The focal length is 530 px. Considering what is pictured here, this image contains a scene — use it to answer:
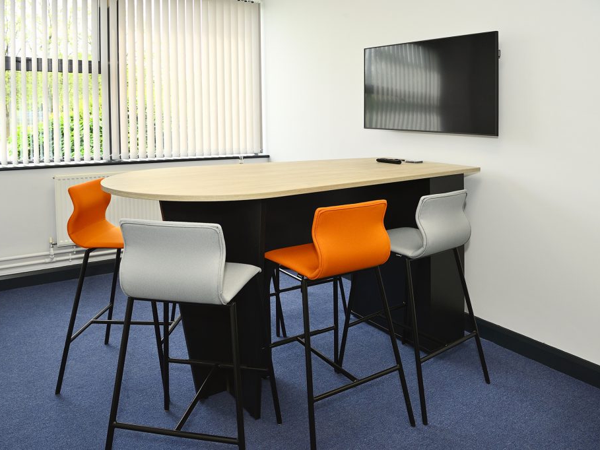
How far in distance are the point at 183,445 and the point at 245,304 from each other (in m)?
0.67

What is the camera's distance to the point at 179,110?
17.2 ft

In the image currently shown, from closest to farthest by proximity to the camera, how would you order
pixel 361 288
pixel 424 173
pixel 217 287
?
pixel 217 287 < pixel 424 173 < pixel 361 288

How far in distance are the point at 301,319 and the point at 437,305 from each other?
100 centimetres

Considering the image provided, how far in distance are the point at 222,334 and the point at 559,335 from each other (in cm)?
190

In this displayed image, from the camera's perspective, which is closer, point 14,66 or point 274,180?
point 274,180

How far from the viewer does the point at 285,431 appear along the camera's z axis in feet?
8.05

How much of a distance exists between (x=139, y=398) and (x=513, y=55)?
2793 mm

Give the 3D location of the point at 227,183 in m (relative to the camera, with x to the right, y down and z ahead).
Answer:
(-0.34, -0.20, 2.50)

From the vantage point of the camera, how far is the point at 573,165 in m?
2.83

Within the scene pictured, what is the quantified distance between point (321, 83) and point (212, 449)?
3388mm

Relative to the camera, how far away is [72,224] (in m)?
2.91

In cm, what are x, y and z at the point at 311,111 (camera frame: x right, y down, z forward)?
(11, -105, 496)

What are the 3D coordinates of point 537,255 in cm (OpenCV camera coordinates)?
(138, 17, 308)

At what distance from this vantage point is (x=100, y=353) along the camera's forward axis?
3.27 m

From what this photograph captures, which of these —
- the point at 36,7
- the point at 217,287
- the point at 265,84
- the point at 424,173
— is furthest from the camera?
the point at 265,84

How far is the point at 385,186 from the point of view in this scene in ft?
10.7

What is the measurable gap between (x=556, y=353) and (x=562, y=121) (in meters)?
1.30

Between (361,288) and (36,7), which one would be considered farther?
(36,7)

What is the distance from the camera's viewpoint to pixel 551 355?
3.04 metres

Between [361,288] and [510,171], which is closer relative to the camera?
[510,171]

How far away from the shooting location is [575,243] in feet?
9.43

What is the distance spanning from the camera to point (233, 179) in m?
2.63
